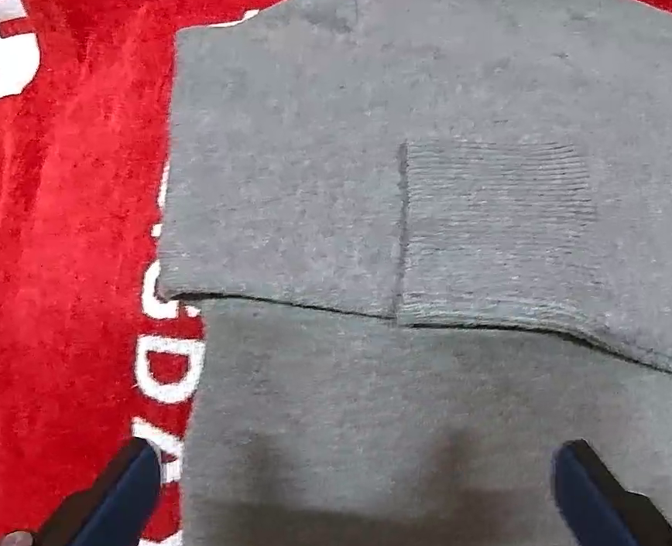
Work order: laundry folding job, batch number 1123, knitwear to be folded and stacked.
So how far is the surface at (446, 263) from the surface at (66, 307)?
About 17.8 centimeters.
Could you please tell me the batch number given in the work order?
The batch number in the work order is 1123.
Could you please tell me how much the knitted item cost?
I'm sorry, but the photo doesn't show what the knitted item cost.
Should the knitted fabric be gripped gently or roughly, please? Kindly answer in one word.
Gently
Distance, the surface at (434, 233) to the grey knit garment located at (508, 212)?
Best guess: 3.0 centimeters.
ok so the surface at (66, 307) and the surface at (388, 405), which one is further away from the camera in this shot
The surface at (66, 307) lies farther out.
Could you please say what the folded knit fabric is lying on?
It is lying on a red cloth with white lettering.
